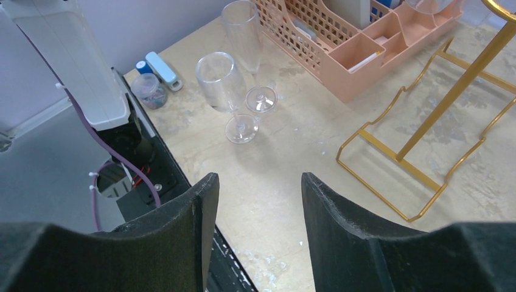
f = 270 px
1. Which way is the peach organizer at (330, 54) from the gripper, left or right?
Right
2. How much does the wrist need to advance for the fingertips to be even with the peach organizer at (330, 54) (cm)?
35.4 centimeters
